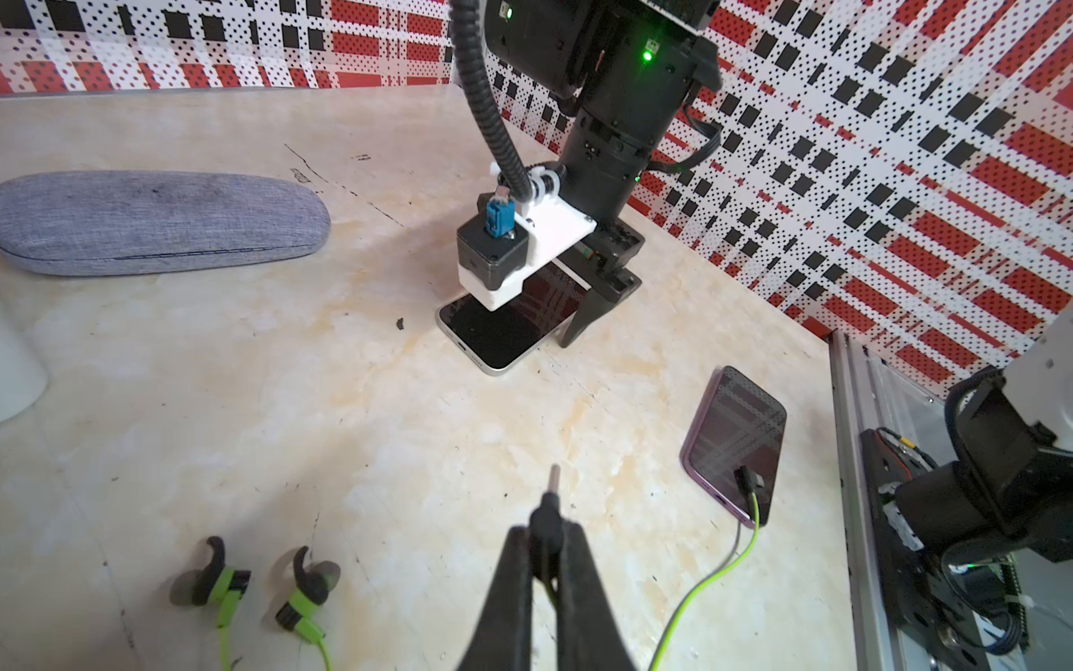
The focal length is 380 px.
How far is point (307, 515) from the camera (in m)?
0.189
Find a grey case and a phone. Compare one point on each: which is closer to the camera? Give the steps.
Grey case: at (109, 222), depth ≈ 21.1 cm
Phone: at (739, 423), depth ≈ 33.9 cm
Depths: 21.1 < 33.9
Closer: grey case
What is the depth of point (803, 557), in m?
0.282
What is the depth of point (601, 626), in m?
0.064
